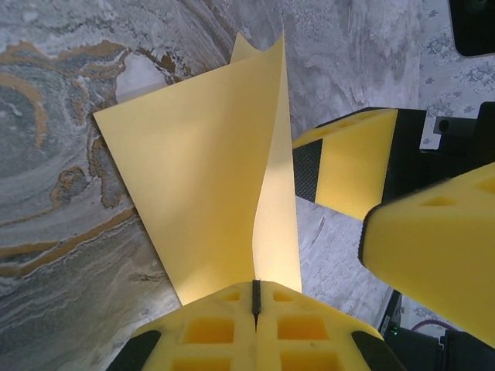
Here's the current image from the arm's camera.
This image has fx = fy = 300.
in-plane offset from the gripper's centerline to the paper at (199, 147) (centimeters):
2 left, then 4 up
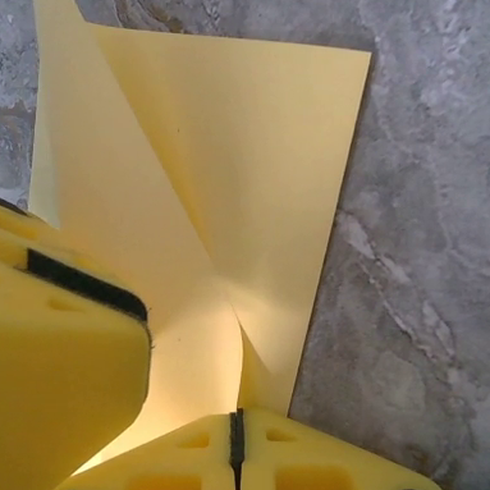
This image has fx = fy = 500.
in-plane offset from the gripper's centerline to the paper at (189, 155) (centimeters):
1 left, then 5 up
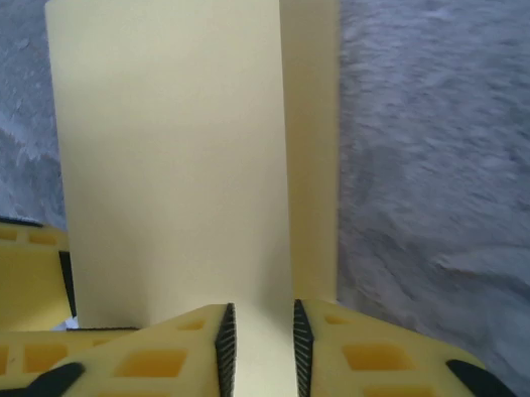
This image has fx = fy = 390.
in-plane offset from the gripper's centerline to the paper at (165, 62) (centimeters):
3 left, then 5 up
